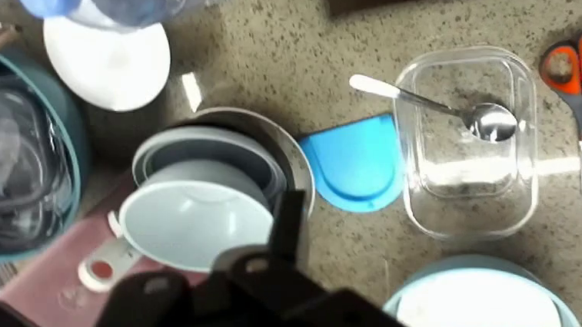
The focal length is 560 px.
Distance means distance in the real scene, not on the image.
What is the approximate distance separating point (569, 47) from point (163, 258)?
429 mm

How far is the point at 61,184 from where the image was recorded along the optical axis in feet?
1.986

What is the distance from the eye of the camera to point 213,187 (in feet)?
1.661

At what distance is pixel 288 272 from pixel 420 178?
1.634 ft

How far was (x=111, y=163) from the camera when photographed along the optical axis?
2.214 ft

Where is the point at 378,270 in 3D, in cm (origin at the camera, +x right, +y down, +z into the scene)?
(10.4, 12.7, 66.0)

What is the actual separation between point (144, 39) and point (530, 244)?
458mm

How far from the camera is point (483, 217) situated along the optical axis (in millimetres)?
596

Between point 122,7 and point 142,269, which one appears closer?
point 122,7

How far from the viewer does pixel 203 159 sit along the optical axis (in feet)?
1.813

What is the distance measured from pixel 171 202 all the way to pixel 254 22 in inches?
7.53

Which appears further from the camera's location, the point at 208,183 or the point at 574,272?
the point at 574,272

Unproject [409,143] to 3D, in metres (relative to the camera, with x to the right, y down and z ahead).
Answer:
(0.123, -0.021, 0.576)

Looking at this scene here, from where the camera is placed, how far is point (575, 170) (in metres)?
0.552

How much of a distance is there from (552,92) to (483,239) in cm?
17.9

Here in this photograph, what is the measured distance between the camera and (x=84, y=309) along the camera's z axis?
20.37 inches

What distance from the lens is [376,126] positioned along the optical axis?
0.574 m

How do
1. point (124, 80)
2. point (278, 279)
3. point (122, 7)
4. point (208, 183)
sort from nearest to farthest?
1. point (278, 279)
2. point (122, 7)
3. point (208, 183)
4. point (124, 80)

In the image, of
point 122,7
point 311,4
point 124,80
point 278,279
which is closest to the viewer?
point 278,279

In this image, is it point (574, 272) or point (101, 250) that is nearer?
point (101, 250)

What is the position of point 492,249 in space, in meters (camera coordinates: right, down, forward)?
(0.227, 0.098, 0.614)

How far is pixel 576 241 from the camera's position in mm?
588

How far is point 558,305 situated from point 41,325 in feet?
1.583
